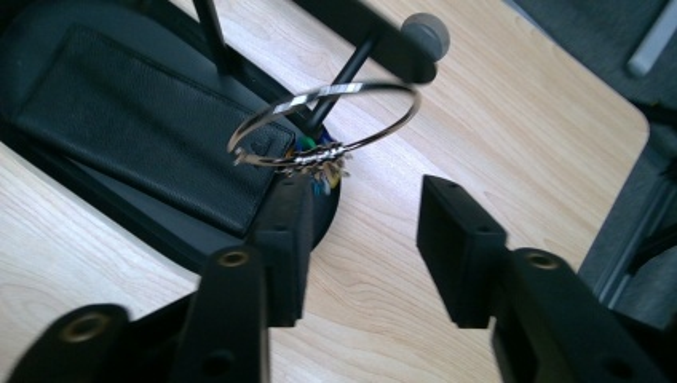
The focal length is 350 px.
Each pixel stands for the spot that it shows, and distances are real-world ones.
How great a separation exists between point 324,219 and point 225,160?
3.58 inches

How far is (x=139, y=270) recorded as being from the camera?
0.897ft

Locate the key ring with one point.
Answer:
(326,130)

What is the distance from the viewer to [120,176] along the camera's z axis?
26.1 centimetres

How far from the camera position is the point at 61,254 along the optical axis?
26.6cm

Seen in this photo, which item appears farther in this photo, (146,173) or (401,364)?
(401,364)

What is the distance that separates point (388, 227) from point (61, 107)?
0.898 ft

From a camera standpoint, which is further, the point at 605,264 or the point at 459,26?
the point at 605,264

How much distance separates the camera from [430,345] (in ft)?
1.001

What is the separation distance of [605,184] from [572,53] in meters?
0.995

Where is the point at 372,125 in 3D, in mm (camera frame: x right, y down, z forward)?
(31, -59, 313)

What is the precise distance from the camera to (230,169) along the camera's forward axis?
0.889 feet

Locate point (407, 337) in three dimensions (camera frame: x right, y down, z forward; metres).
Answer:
(0.061, 0.128, 0.303)

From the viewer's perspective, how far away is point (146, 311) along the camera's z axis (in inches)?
10.69

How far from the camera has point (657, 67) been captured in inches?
45.11

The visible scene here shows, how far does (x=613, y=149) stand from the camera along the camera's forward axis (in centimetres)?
35.1

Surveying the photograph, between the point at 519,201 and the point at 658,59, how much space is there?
1.292 meters

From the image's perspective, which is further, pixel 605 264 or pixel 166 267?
pixel 605 264
